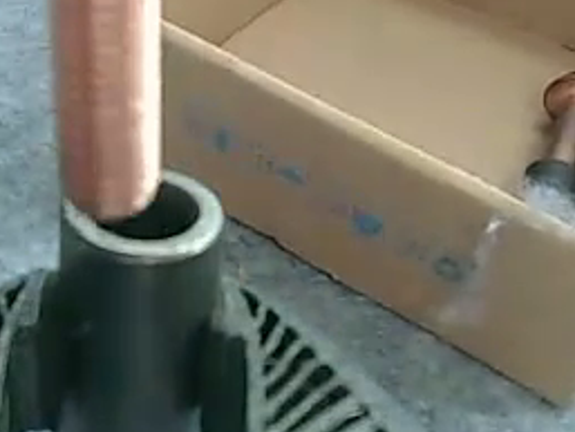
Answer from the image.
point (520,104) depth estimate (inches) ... 13.2
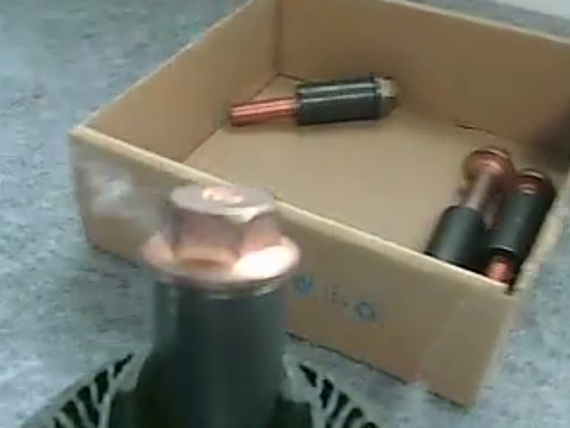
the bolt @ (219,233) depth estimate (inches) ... 3.8
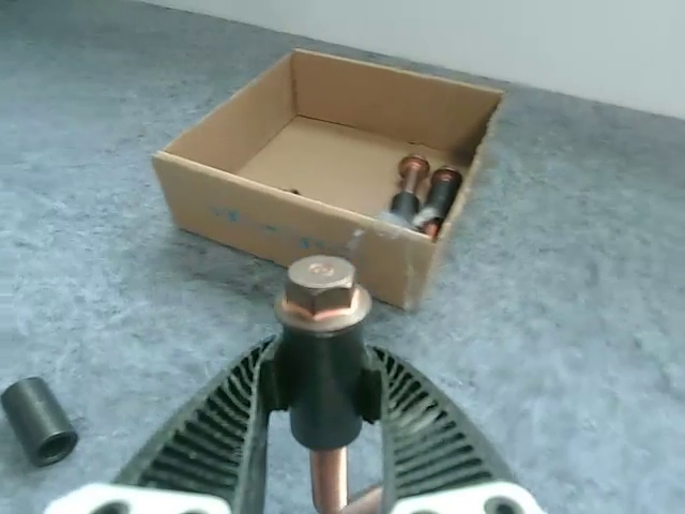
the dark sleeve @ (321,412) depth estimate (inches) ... 4.3
